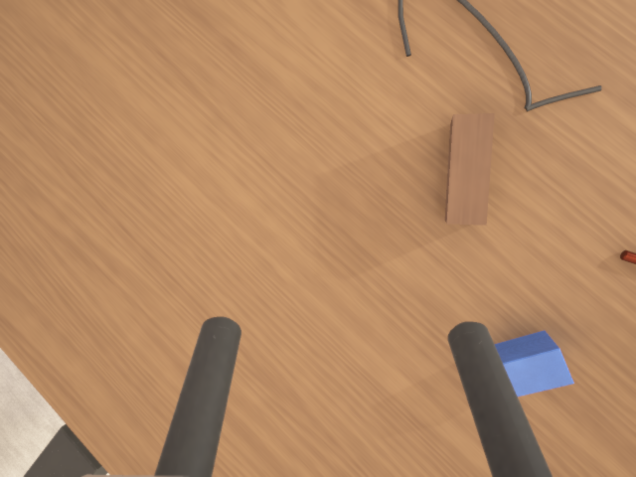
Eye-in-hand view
Q: From where the camera sits, does point (425, 460) lie nearer than point (625, 278)? (Y/N)
A: N
Q: how far between point (553, 253) and the block at (534, 364)
A: 11.1 cm
Q: Quick one: depth of the block at (534, 364)?
A: 35.9 cm
Q: Say which is more distant from the camera: point (271, 287) or point (553, 253).
A: Point (271, 287)
Q: how about point (558, 7), is it farther than 20 cm from the camera
(Y/N)
A: Y
Q: What's the camera depth reading for point (397, 468)?
A: 46.0 cm
Q: Find the depth of point (82, 345).
A: 57.4 cm
